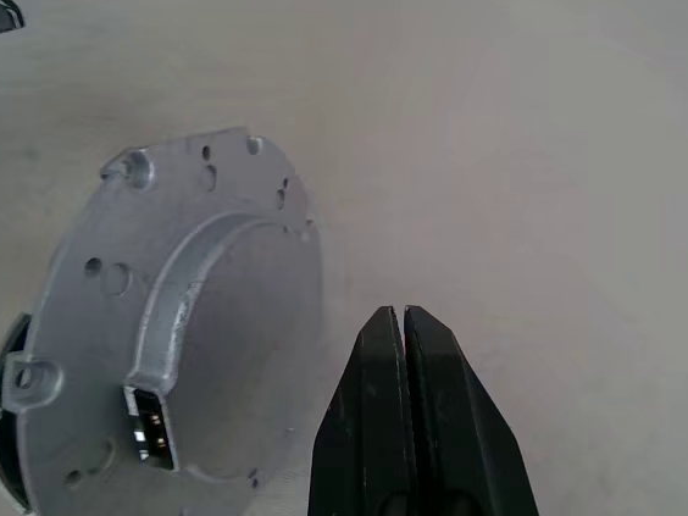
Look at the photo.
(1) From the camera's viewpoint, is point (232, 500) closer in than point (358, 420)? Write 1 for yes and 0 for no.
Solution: 0
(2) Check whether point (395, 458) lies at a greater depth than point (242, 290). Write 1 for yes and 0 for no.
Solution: 0
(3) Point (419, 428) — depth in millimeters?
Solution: 70
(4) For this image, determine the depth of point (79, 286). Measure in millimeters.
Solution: 77
